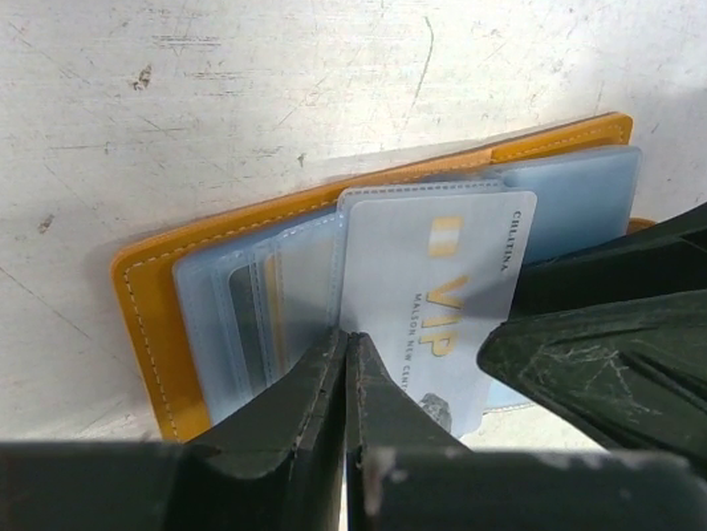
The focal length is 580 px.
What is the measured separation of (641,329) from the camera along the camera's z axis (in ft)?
0.446

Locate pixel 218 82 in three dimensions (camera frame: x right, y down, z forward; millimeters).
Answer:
(-27, -37, 116)

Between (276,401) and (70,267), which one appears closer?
(276,401)

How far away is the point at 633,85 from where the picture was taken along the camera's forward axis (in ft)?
0.589

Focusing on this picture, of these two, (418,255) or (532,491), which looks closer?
(532,491)

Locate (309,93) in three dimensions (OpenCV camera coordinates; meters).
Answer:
(-0.009, -0.038, 0.127)

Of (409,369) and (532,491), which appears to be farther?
(409,369)

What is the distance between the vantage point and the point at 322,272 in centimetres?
14.2

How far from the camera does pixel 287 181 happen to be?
0.441 ft

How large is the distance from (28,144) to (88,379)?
56mm

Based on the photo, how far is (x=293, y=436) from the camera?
80 mm

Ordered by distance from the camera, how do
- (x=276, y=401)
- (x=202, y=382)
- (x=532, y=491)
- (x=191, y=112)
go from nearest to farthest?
(x=532, y=491), (x=276, y=401), (x=191, y=112), (x=202, y=382)

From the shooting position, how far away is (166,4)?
0.344ft

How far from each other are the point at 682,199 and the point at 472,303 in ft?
0.399

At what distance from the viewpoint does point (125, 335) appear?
132mm

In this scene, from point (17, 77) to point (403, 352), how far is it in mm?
112

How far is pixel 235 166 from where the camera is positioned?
126 millimetres

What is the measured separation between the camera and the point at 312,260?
0.455ft

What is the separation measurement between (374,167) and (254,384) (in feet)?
0.205

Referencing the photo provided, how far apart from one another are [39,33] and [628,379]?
14.6 cm

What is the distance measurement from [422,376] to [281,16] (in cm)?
10.5

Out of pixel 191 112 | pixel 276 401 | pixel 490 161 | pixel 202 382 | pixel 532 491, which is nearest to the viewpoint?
pixel 532 491

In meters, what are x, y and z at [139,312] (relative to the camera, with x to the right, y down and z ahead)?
(-0.047, 0.010, 0.127)
